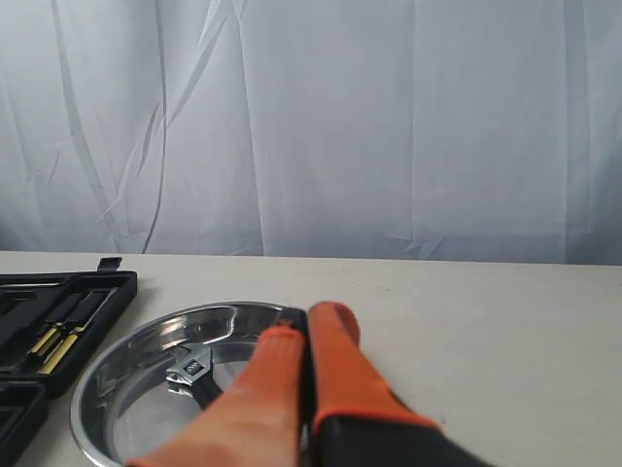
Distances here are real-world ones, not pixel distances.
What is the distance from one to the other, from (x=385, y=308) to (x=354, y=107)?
0.282 meters

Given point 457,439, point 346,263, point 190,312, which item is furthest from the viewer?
point 346,263

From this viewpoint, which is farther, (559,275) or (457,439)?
(559,275)

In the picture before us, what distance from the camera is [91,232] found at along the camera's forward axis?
0.843m

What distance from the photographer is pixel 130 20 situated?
0.691 meters

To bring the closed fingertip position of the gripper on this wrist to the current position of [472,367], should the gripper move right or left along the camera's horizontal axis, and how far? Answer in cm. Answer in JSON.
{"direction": "right", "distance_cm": 15.8}

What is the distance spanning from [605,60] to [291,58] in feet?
1.319

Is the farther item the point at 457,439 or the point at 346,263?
the point at 346,263

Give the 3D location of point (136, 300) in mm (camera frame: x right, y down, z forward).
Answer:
(-228, 113, 633)

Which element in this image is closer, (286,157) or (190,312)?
(190,312)

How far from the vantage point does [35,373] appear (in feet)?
1.542

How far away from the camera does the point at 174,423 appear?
42.1cm

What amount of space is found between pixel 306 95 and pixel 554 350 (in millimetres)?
437

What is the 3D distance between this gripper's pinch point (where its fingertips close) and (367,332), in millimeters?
427

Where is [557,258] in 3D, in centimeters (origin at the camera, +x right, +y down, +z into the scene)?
(36.6, 6.6, 71.5)

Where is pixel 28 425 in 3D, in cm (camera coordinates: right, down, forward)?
(-23.6, 17.8, 40.5)

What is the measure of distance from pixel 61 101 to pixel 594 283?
81.1cm

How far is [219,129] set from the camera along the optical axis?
2.356 ft

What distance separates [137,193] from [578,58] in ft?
2.203

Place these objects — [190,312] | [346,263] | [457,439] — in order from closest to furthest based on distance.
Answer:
[457,439] < [190,312] < [346,263]

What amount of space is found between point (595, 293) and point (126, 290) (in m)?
0.580

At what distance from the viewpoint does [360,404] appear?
0.075m

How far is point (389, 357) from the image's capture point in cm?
48.8

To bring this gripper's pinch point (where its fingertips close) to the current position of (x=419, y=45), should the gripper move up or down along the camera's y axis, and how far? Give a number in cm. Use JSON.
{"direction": "up", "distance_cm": 25.2}

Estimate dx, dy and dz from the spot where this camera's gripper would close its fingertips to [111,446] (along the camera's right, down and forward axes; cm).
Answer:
(-16.3, 15.9, 27.9)

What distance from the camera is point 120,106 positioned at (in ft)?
2.461

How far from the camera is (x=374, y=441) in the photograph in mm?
65
